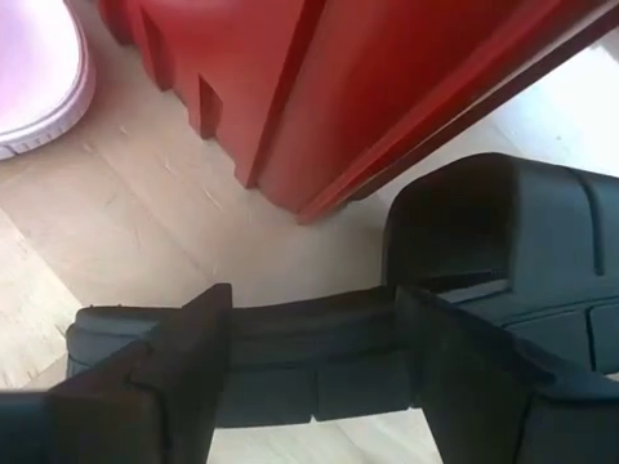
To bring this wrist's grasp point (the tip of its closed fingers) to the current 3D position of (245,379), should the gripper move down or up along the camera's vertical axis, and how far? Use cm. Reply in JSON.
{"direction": "down", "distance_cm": 2.2}

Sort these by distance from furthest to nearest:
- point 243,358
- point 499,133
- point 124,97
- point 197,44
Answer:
1. point 499,133
2. point 124,97
3. point 197,44
4. point 243,358

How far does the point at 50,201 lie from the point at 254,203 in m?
0.09

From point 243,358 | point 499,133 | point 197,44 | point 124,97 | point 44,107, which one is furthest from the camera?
point 499,133

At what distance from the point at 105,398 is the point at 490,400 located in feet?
0.20

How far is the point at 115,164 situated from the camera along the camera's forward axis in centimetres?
19.3

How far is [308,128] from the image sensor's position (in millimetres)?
135

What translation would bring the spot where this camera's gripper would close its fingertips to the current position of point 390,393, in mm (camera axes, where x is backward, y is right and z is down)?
(-8, 18, 26)

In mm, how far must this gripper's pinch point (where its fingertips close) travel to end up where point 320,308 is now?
14

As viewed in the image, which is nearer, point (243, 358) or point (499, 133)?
point (243, 358)

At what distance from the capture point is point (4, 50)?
0.16 metres

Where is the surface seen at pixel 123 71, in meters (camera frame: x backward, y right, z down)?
(-0.203, -0.093, -0.080)

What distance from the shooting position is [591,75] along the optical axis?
0.30 m

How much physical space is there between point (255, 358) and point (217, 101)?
11.2 centimetres

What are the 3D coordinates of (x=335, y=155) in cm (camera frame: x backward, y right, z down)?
(-13.5, 0.8, -2.5)

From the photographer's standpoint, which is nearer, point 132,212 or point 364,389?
point 364,389

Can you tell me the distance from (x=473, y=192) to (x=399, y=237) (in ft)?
0.13

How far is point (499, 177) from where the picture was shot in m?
0.12

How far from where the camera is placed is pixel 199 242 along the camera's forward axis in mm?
197

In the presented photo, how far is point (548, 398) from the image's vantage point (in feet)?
0.19

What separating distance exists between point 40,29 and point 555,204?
0.20 meters

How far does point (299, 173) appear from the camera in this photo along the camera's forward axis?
0.17m

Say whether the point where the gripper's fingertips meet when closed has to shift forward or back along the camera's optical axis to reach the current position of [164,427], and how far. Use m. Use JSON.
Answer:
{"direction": "back", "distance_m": 0.050}

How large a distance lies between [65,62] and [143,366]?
16.3 centimetres

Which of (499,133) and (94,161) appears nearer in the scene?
(94,161)

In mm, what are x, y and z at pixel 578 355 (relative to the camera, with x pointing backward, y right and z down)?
(-116, 72, 33)

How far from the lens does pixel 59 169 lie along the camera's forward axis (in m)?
0.18
